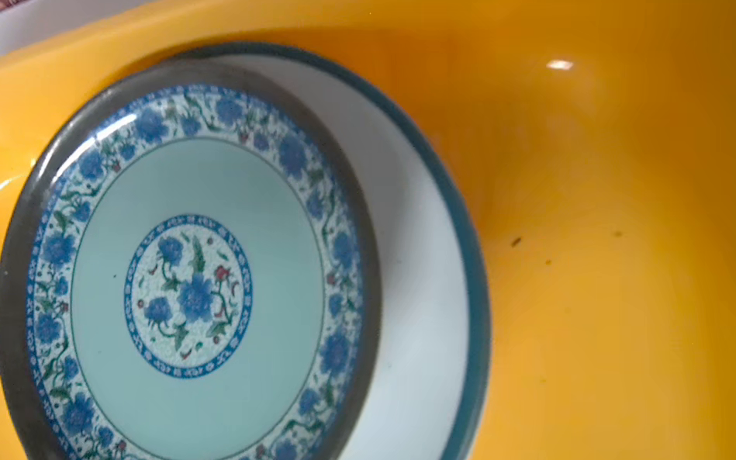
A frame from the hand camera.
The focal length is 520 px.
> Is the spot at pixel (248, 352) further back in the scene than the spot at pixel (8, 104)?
No.
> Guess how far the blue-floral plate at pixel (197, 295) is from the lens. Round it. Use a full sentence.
The blue-floral plate at pixel (197, 295) is at a depth of 18 cm.
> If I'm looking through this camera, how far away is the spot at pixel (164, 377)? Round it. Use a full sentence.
From the viewpoint of this photo, the spot at pixel (164, 377) is 18 cm away.
